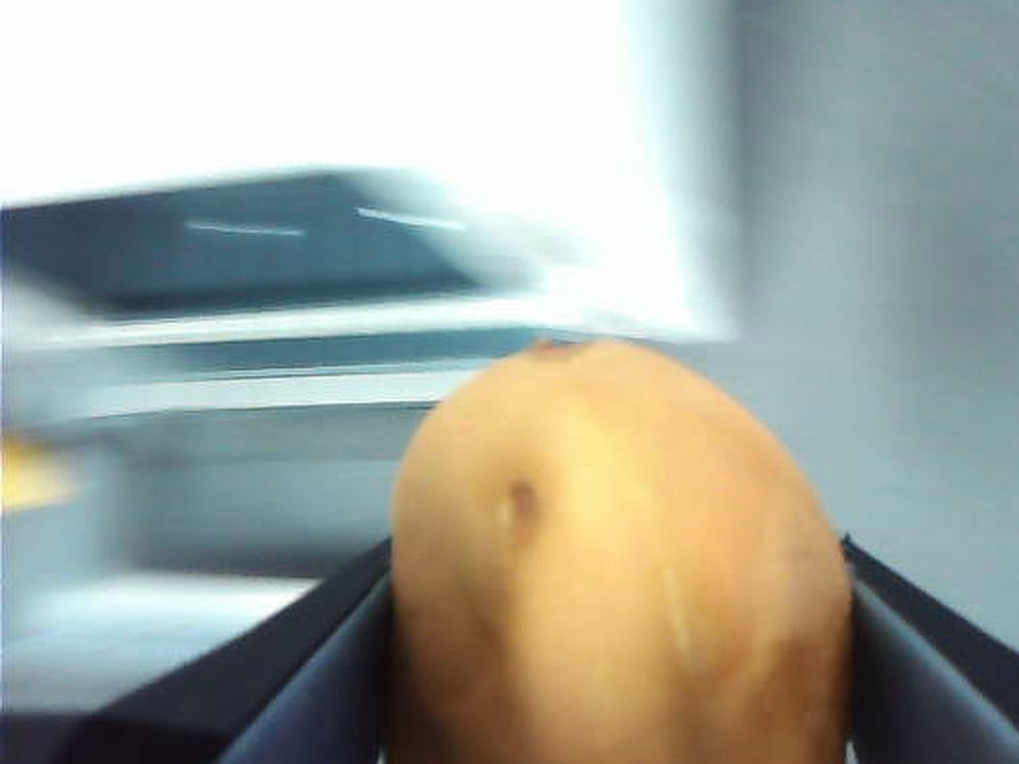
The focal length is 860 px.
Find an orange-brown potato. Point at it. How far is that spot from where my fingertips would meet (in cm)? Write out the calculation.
Where the fingertips would meet: at (628, 554), depth: about 13.4 cm
Orange-brown potato: at (620, 580), depth: about 8.5 cm
Ahead = object depth - fingertip depth = 8.5 - 13.4 = -4.9 cm
Right of the fingertips: about -0.1 cm
Down from the fingertips: about -0.7 cm
Straight-line distance = sqrt(ahead^2 + right^2 + down^2) = sqrt((-4.9)^2 + (-0.1)^2 + (-0.7)^2) = 5.0 cm
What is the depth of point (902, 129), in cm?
43.5
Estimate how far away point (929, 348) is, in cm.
40.5
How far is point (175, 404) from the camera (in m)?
0.508
